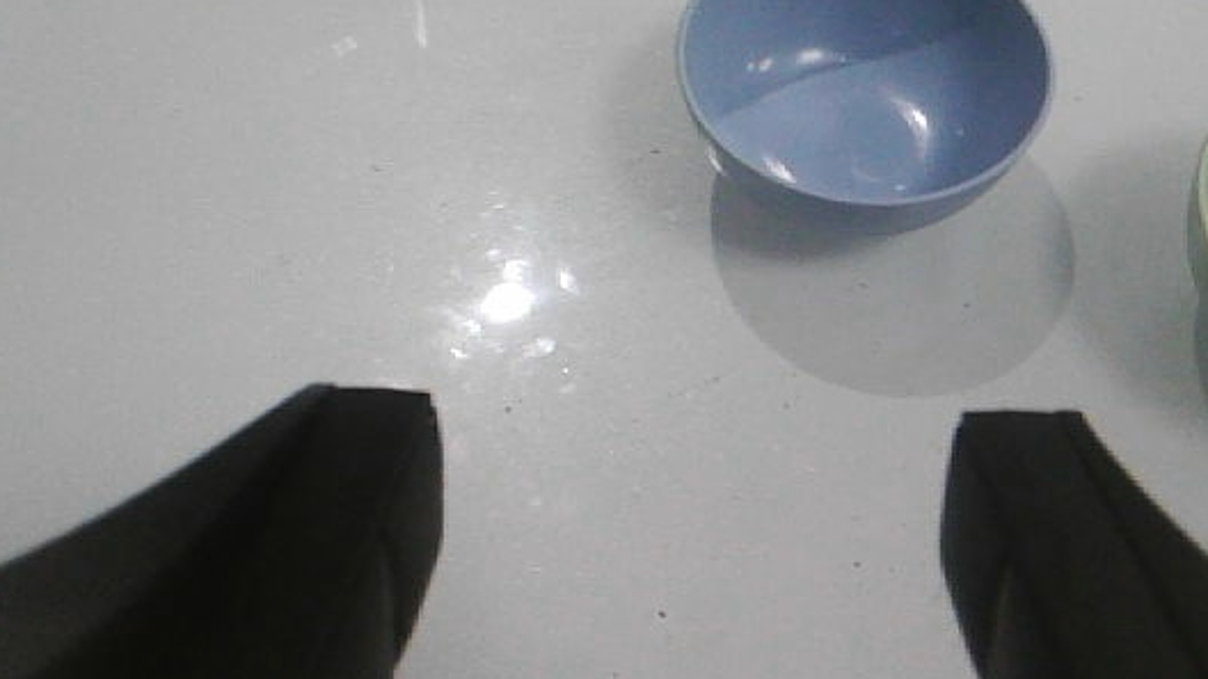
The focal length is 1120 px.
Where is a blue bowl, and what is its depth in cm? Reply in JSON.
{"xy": [865, 74], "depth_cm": 46.1}
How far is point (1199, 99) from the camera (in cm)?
46.0
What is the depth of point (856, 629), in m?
0.343
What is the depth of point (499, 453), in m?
0.374
